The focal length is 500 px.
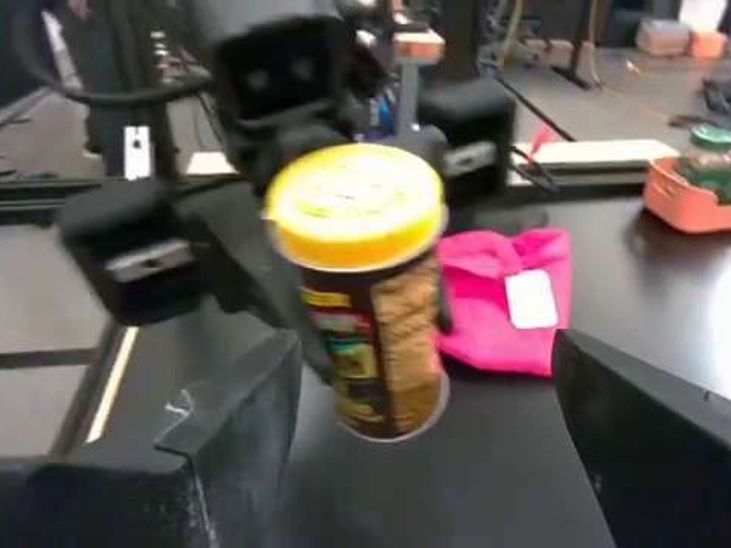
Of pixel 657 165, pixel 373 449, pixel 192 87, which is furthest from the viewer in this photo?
pixel 657 165

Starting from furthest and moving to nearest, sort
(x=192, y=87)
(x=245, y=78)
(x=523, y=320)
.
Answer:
(x=523, y=320) → (x=192, y=87) → (x=245, y=78)

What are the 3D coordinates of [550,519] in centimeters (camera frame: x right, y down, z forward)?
(10.9, 14.5, 28.6)

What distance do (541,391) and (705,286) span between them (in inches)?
9.86

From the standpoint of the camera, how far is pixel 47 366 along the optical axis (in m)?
1.537

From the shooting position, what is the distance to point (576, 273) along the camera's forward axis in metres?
0.497

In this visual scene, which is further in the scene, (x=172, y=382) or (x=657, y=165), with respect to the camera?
(x=657, y=165)

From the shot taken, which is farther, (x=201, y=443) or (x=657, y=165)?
(x=657, y=165)

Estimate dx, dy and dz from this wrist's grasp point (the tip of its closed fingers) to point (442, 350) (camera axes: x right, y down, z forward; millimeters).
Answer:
(47, 45, 294)

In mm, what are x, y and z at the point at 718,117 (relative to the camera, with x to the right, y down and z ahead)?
(2684, -1188, 3588)

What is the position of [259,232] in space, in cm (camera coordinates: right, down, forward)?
(-3.7, -1.5, 17.8)

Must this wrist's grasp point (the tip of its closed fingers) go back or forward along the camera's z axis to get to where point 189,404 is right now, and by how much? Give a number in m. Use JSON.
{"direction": "back", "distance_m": 0.036}

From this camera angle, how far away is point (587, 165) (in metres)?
0.690

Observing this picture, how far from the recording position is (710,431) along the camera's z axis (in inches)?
2.42

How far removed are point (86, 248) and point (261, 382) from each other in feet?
0.445

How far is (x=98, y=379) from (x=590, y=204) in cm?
57.5

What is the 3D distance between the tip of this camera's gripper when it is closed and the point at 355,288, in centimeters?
3.5

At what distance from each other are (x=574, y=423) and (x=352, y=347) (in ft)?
0.242

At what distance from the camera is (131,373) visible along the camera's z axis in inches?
15.09

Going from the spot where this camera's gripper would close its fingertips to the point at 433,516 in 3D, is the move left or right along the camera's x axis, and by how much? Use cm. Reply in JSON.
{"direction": "right", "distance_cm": 2.4}

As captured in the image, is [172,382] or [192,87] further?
[172,382]

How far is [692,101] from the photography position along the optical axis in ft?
12.997

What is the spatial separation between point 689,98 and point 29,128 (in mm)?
4886

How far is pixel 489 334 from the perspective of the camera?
1.291 ft

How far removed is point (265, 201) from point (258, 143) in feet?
0.076

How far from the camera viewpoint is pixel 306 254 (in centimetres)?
13.2

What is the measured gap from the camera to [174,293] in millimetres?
216
